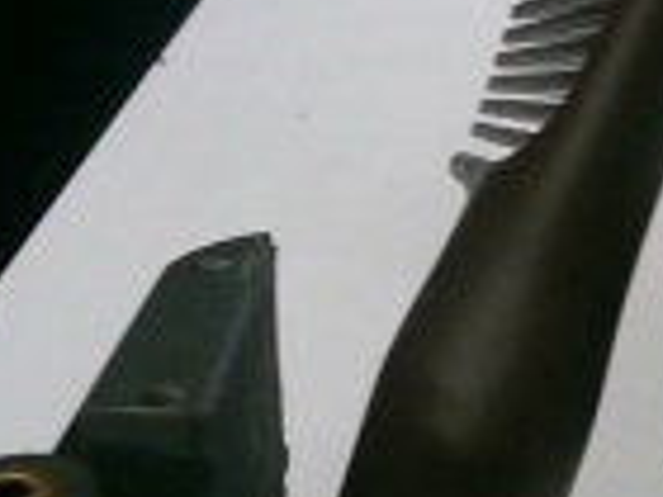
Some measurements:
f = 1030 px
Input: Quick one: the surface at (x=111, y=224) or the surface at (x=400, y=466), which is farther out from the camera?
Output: The surface at (x=111, y=224).
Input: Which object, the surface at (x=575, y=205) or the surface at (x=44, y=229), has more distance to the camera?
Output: The surface at (x=44, y=229).
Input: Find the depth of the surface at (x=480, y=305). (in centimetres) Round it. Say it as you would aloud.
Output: Nine centimetres.
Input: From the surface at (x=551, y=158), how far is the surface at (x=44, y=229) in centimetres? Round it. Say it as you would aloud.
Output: Thirty centimetres.
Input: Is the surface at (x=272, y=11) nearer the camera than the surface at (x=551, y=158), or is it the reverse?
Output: The surface at (x=551, y=158).
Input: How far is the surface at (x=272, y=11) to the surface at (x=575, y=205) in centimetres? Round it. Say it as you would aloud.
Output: Twenty-nine centimetres.
